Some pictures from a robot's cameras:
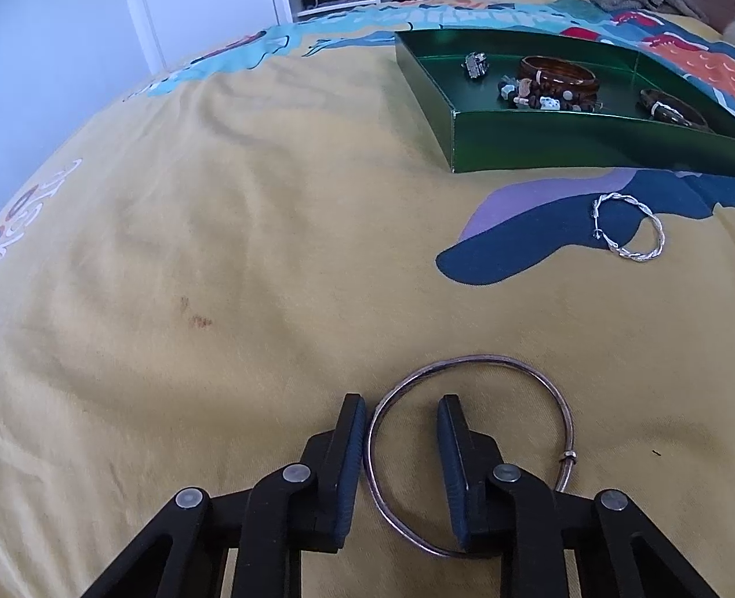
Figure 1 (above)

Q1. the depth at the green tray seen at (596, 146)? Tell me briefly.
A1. Estimated at 15.2 cm.

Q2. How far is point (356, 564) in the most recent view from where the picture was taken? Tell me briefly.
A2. 8.0 cm from the camera.

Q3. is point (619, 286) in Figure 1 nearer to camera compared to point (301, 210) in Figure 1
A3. Yes

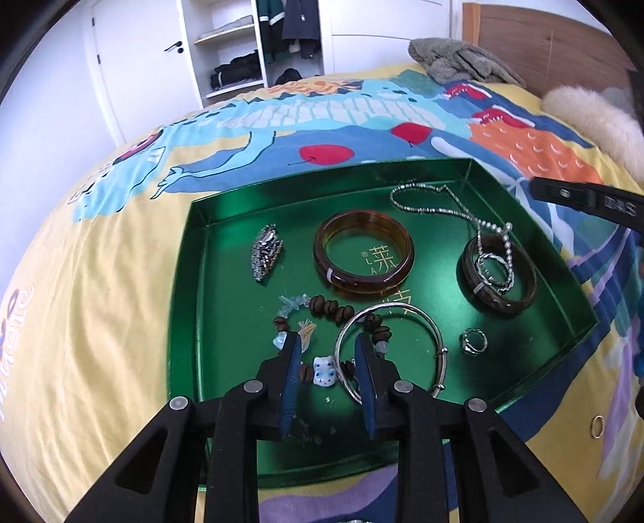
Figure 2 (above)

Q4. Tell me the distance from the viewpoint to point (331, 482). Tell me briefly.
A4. Depth: 9.9 cm.

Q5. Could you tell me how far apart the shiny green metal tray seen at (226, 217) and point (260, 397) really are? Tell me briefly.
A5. Close to 19.2 cm.

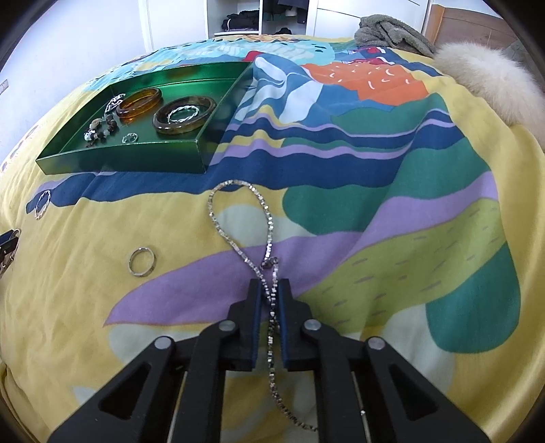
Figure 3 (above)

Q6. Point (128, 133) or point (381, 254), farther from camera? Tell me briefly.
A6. It's point (128, 133).

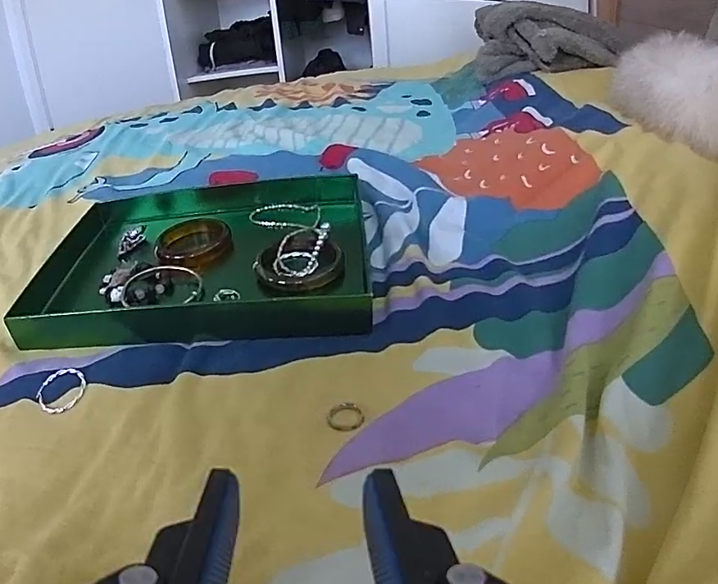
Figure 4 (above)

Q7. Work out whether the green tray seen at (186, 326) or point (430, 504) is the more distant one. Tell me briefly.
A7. The green tray seen at (186, 326), it's more distant.

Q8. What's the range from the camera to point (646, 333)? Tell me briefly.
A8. Close to 26.7 cm.

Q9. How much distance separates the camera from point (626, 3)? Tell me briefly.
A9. It's 104.4 cm away.

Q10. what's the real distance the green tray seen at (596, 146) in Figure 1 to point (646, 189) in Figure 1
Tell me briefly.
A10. About 3.6 cm, straight-line.

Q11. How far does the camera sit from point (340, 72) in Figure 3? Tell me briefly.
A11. Roughly 27.4 cm.

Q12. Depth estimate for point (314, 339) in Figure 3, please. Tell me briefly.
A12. 6.9 cm.

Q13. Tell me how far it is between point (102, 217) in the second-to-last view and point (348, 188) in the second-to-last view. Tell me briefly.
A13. About 19.9 cm apart.

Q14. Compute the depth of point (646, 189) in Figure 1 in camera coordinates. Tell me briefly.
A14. Roughly 14.4 cm from the viewpoint.

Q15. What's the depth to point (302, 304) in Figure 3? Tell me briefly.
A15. That's 9.3 cm.

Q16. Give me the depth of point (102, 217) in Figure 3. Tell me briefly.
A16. Depth: 13.5 cm.

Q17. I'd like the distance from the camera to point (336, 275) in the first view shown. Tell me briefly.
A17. 14.4 cm.

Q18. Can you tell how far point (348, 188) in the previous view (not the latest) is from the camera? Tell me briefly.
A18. Close to 13.8 cm.

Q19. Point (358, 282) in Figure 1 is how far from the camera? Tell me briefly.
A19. Its depth is about 14.0 cm.

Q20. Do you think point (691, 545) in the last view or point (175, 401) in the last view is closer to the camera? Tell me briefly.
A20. Should be point (691, 545) in the last view.

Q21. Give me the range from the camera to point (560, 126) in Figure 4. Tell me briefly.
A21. The depth is 54.9 cm.

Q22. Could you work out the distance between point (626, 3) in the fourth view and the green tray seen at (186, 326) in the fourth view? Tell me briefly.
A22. Roughly 136.5 cm in a straight line.

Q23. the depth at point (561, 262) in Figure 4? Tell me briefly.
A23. 38.6 cm.

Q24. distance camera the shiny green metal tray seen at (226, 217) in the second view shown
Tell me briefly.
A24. Looks like 22.0 cm.

